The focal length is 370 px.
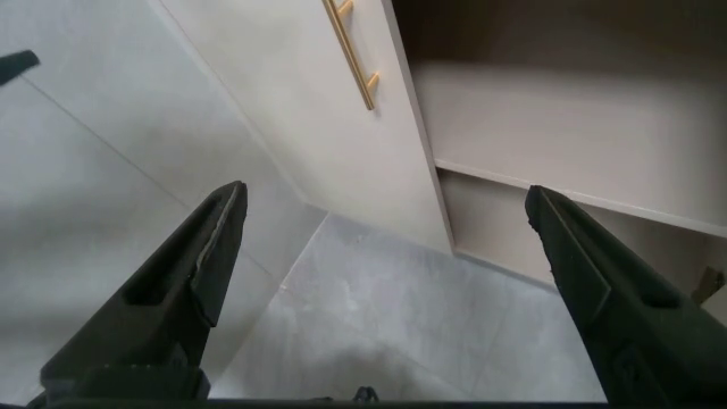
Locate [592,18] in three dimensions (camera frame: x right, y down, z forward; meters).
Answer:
(0.379, -0.301, 0.602)

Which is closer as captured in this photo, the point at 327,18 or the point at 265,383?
the point at 327,18

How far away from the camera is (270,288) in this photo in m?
0.99

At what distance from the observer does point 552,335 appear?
72.5 centimetres

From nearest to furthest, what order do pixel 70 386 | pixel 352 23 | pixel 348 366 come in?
pixel 70 386, pixel 352 23, pixel 348 366

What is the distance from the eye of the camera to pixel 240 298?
910 millimetres

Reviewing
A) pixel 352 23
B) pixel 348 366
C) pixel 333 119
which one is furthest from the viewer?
pixel 348 366

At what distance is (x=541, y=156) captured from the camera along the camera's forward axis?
19.66 inches

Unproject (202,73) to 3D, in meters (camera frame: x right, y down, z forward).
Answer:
(-0.273, -0.223, 0.636)

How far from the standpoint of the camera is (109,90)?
55.9 centimetres

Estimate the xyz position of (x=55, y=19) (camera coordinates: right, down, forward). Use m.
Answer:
(-0.394, -0.235, 0.475)

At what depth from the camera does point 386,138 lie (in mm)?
522

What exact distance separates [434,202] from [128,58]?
0.52m

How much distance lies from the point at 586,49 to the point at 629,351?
64.1 cm

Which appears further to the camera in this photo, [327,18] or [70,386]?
[327,18]

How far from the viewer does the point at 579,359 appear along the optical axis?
2.267 feet

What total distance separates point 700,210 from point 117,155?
0.80m

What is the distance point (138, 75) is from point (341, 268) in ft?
2.03

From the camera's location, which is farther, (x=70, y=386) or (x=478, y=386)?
(x=478, y=386)

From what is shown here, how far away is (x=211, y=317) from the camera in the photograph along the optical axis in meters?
0.09

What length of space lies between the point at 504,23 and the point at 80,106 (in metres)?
0.70

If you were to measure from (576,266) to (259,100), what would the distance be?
0.60 meters

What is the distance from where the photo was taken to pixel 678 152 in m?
0.44
